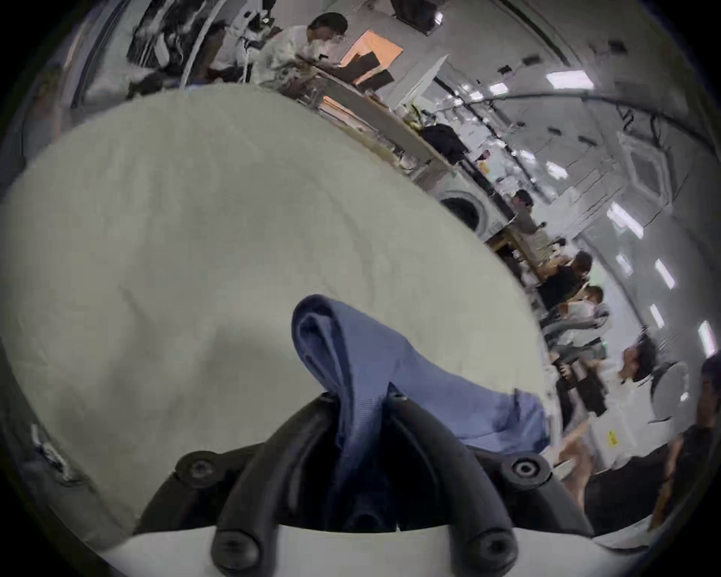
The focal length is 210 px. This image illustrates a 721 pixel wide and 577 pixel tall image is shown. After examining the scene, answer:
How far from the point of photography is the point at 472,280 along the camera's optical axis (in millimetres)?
607

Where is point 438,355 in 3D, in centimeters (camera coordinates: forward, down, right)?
(32.4, 10.8, 12.6)

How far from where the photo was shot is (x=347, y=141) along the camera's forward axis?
0.709m

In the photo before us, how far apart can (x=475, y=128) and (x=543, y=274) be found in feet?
22.956

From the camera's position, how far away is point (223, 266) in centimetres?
20.3

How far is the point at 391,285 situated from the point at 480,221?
130.8 centimetres

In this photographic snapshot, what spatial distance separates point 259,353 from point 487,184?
57.78 inches

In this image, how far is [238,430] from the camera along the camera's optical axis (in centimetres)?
13.7

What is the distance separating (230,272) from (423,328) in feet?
0.958

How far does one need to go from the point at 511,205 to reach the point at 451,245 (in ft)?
3.161

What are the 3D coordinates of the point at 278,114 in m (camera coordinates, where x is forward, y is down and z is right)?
(0.496, -0.552, -0.261)

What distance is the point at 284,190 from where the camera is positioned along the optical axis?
31.5 cm

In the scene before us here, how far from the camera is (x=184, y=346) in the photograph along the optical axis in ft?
0.470

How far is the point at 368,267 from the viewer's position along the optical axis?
33.8cm

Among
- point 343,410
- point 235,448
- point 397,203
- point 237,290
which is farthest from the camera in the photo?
point 397,203

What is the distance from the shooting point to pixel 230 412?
5.58 inches

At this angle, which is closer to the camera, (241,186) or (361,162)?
(241,186)

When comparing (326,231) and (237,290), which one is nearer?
(237,290)

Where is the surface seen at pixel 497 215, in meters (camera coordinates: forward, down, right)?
(1.209, -0.505, 0.932)

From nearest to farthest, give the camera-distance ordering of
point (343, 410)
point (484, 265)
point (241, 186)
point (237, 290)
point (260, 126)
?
point (343, 410), point (237, 290), point (241, 186), point (260, 126), point (484, 265)

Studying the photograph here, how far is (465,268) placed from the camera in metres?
0.618

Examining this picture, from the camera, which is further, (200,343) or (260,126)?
(260,126)

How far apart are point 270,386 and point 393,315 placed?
19.9cm
